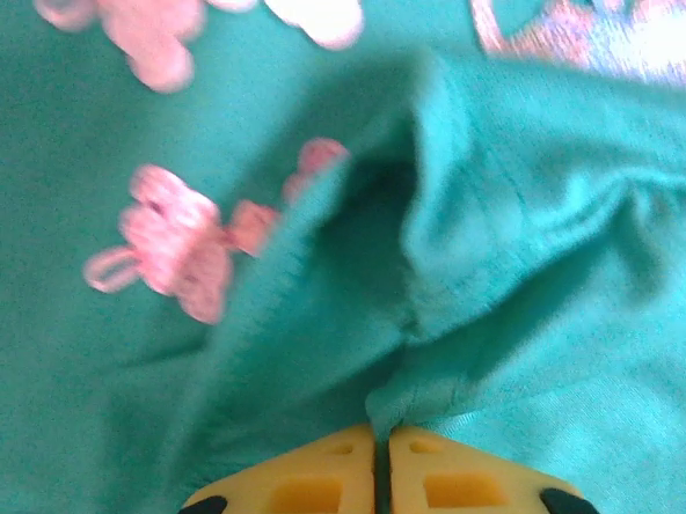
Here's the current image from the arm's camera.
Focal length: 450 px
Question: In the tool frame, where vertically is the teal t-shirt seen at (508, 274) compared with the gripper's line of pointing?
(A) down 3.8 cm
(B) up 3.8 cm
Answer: (B)

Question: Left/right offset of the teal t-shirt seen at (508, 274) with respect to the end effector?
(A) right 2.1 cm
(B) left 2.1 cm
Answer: (A)

